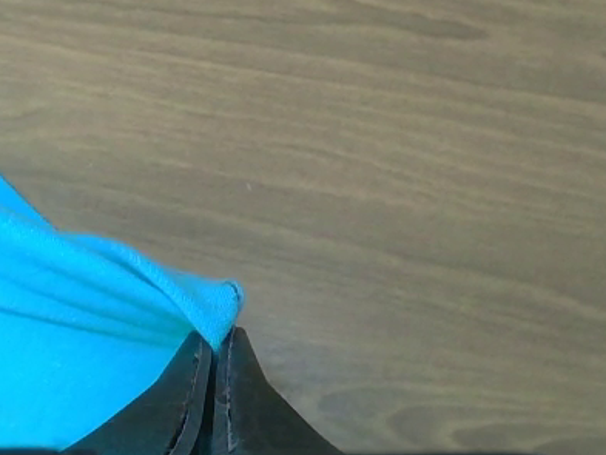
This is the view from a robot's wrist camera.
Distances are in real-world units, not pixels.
distance between point (x=421, y=407) and point (x=568, y=358) ... 59 millimeters.
point (x=97, y=127) camera distance ... 236 millimeters.
point (x=82, y=57) / point (x=497, y=23) distance ... 174 millimeters.
point (x=82, y=57) camera distance ... 244 millimeters.
point (x=421, y=407) vs point (x=497, y=23) farther ... Point (x=497, y=23).
measured depth of point (x=568, y=358) ... 232 millimeters.
